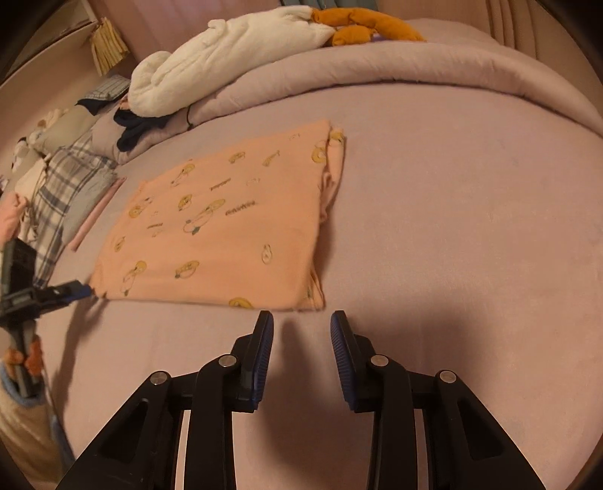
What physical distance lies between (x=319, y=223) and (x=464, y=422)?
14.6cm

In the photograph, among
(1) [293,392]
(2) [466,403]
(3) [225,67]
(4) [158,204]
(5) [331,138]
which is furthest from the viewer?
(3) [225,67]

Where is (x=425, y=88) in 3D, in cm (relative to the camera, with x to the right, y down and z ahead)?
(20.2, -27.5, 25.9)

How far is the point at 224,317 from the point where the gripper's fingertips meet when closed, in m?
0.058

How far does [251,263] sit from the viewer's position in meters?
0.166

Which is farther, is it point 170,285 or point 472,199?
point 170,285

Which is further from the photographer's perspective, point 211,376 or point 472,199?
point 472,199

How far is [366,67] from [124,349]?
502mm

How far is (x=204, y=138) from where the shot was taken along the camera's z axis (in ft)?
1.261

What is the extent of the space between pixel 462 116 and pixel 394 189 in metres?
0.183

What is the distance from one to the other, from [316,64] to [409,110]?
0.657ft

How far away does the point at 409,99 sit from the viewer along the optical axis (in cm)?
24.7

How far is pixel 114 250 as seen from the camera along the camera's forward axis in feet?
0.872

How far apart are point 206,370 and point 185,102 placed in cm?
57.3

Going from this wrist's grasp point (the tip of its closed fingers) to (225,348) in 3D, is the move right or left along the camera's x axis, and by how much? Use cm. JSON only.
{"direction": "left", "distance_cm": 5.0}

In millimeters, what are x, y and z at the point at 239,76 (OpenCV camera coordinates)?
(-133, -395, 377)

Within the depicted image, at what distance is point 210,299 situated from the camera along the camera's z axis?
0.528ft

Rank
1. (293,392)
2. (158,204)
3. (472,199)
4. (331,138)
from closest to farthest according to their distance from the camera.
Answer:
1. (293,392)
2. (472,199)
3. (331,138)
4. (158,204)

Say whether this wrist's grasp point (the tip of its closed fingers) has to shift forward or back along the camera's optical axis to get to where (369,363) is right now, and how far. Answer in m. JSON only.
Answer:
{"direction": "back", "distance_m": 0.055}

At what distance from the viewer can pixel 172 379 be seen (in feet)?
0.223

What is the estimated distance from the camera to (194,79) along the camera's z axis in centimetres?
34.2

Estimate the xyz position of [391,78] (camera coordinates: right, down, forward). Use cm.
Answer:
(15.3, -30.4, 28.3)

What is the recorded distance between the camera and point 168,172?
13.24 inches

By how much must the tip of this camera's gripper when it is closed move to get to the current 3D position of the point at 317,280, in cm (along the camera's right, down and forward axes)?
(0.9, -2.2, 1.3)

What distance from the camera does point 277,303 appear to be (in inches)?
5.51

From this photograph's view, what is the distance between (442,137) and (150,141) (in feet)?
2.389

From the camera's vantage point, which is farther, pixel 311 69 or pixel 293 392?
pixel 311 69
